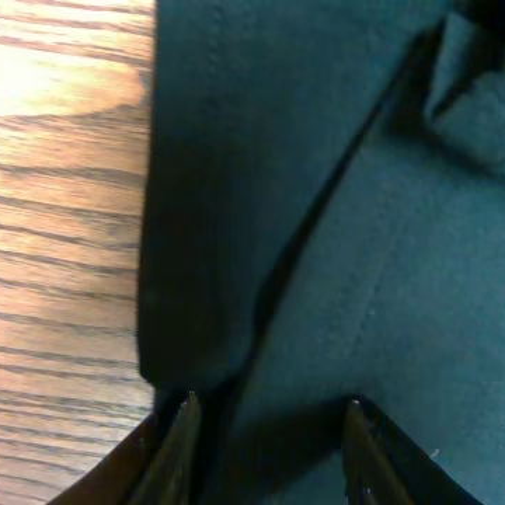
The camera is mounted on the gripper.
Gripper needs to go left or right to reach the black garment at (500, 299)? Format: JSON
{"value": "right"}
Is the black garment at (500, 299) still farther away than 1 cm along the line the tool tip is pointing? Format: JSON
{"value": true}
